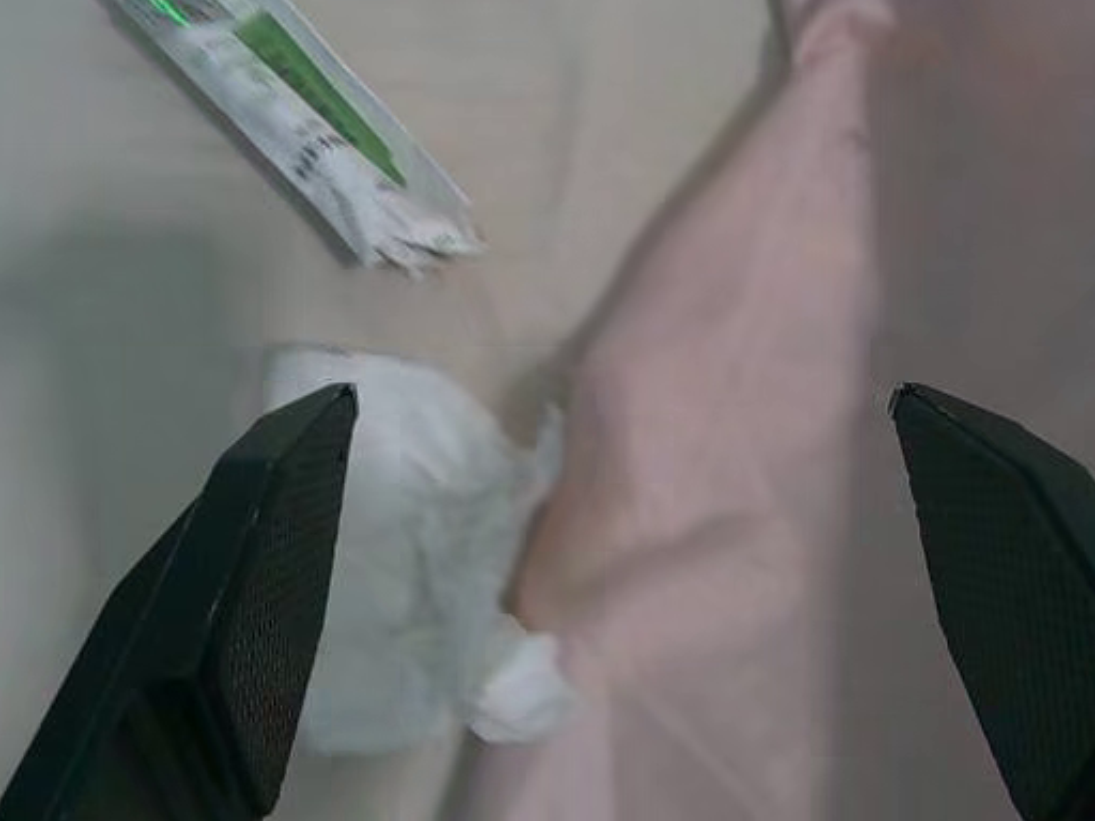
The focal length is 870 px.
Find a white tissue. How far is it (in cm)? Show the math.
Location: (420, 653)
Edge pixels: (411, 364), (426, 736)
Size in the image = sqrt((426 - 411)**2 + (736 - 364)**2) = 372 px
Real size ~ 7.6 cm
Distance from the camera = focal length * real size / size in the image = 870 * 7.6 / 372 = 17.8 cm
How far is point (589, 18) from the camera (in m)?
0.262
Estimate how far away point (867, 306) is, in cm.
20.9
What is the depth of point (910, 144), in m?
0.225
